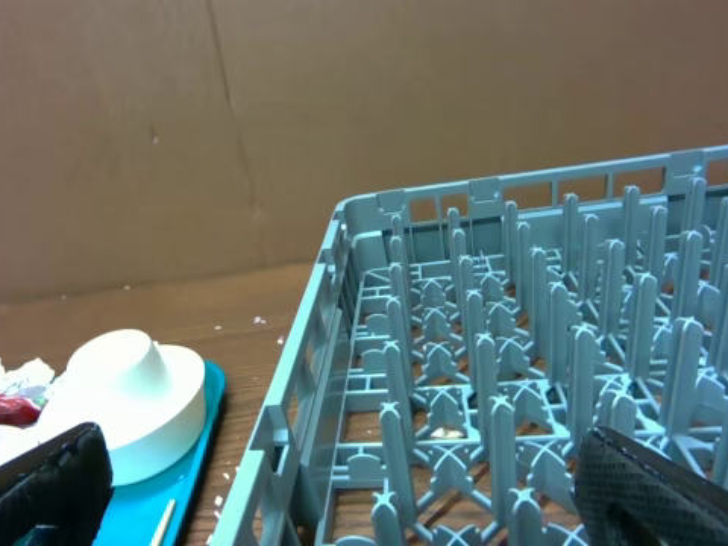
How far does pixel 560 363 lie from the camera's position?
35.5 centimetres

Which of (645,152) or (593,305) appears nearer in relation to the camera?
(593,305)

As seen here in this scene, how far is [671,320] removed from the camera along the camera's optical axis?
0.387 meters

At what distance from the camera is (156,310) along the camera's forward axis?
0.588m

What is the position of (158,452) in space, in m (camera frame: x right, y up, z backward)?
(-0.140, -0.122, -0.328)

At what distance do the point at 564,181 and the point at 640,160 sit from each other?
7.0 cm

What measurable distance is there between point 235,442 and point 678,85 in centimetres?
58.3

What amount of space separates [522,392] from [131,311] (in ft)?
1.559

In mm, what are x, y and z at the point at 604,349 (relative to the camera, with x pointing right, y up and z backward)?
(186, -59, -389)

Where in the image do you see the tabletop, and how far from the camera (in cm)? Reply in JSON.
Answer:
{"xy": [240, 304], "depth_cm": 57.1}

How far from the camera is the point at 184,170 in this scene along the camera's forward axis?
59.5 centimetres

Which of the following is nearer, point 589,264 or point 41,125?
point 589,264

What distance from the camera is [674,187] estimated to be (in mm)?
446

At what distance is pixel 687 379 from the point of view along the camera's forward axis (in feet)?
0.931

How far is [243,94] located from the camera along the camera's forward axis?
55.4cm

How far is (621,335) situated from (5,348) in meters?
0.649

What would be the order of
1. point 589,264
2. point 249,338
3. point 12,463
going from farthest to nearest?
point 249,338, point 589,264, point 12,463

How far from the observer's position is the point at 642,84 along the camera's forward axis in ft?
1.803

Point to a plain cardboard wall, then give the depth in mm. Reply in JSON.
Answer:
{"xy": [164, 137], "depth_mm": 576}
